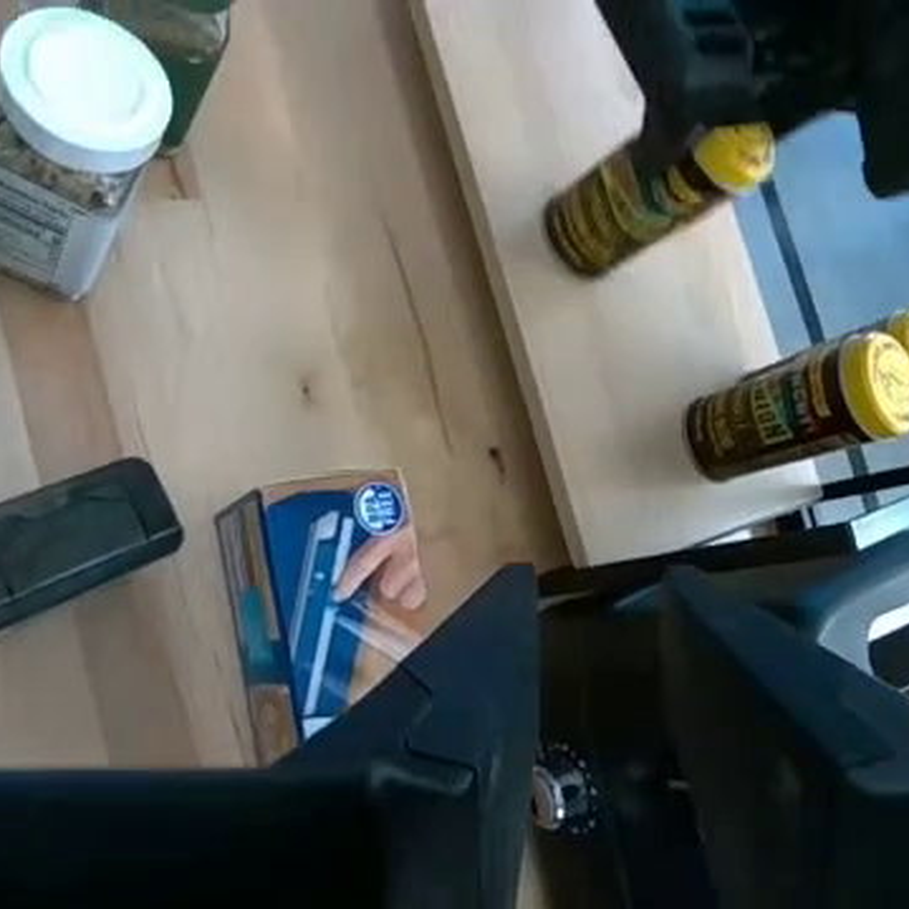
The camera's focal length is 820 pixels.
To grab the white lid at (x=84, y=84) from the side while staying clear of the yellow lid at (x=879, y=380), approach from its right or left side, camera's view?
Left
Which of left or right would make the claim 'the yellow lid at (x=879, y=380) isn't on the gripper's ___' a lie, judging by the camera view?
Right
If the items were listed from top to bottom as they appear in the image, would the white lid at (x=84, y=84) come after the yellow lid at (x=879, y=380)?
No
